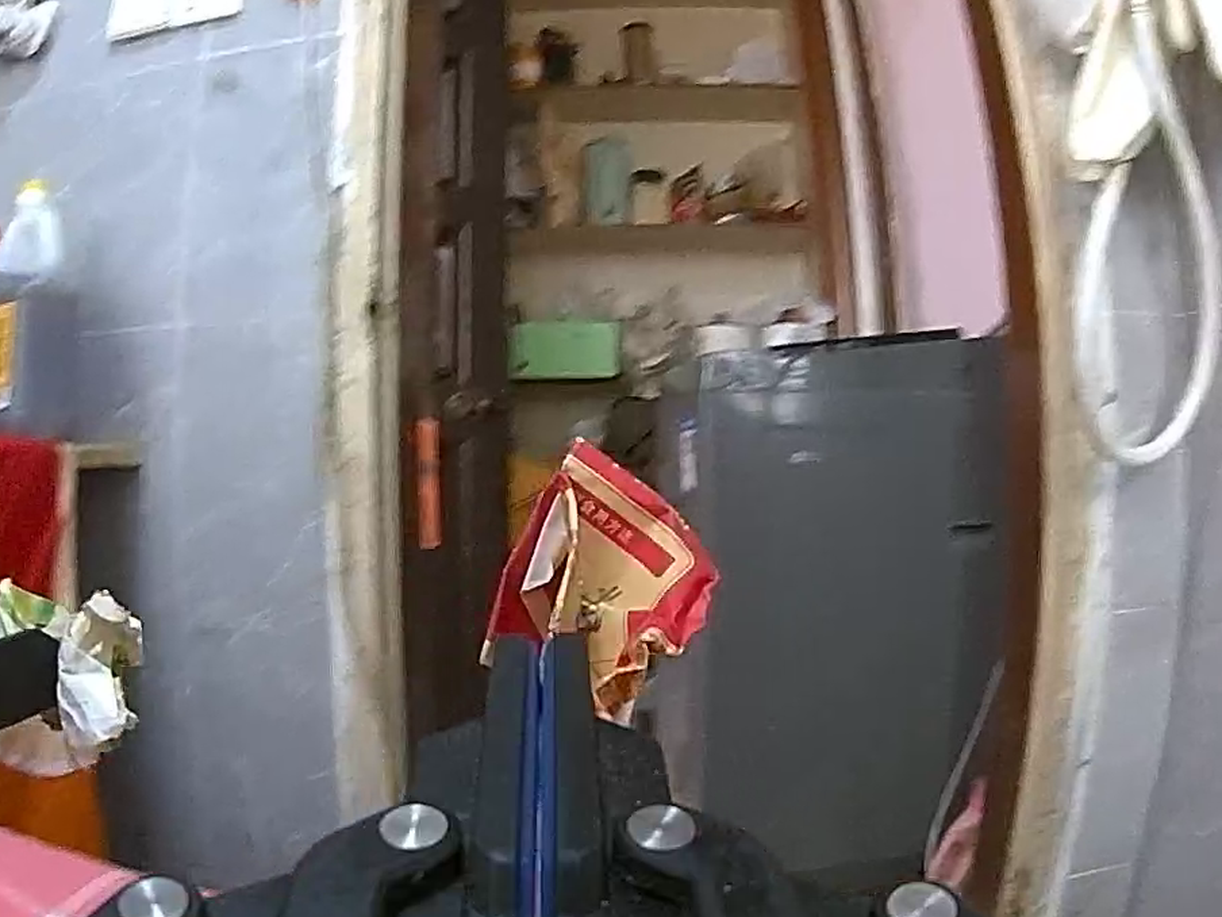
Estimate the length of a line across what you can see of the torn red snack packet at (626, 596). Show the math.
True size: about 3.7 cm
Opposite edges: (515, 542), (696, 631)
Size in pixels = sqrt((696 - 515)^2 + (631 - 542)^2) = 202 px
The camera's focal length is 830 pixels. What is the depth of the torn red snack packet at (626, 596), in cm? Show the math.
Distance from the camera = focal length * true size / size in pixels = 830 * 3.7 / 202 = 15.2 cm
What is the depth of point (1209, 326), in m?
0.56
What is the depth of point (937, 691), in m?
1.07
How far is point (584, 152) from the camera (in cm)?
204.8
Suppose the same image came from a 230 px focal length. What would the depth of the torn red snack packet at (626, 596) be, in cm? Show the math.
Distance from the camera = focal length * true size / size in pixels = 230 * 3.7 / 202 = 4.2 cm
